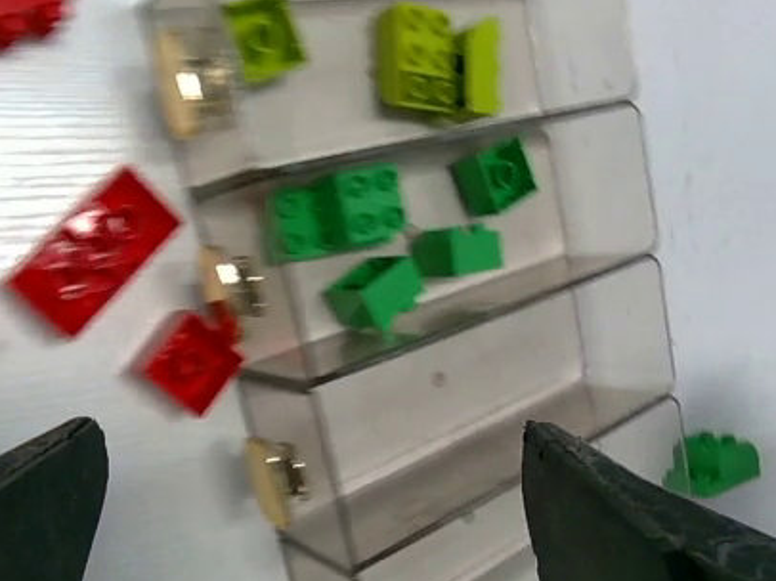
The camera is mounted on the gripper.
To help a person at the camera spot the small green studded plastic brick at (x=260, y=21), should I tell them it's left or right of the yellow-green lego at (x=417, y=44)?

Left.

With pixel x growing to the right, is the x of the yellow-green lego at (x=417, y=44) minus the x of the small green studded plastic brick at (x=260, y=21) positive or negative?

Positive.

